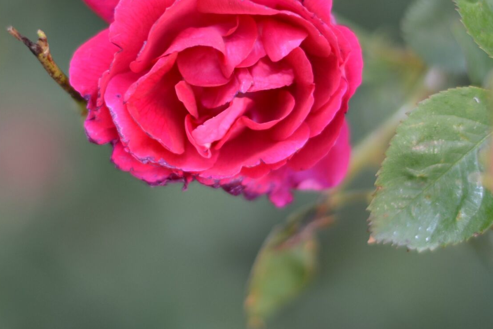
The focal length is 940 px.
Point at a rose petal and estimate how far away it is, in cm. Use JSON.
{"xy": [142, 139], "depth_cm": 18.1}
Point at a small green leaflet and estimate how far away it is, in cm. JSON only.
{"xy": [442, 173], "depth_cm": 19.1}
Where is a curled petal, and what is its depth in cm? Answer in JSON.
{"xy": [177, 15], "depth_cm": 18.1}
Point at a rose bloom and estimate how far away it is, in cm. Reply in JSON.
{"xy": [214, 63], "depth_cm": 18.6}
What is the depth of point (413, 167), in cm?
19.0
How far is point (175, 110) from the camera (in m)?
0.190
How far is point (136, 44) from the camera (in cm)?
18.1
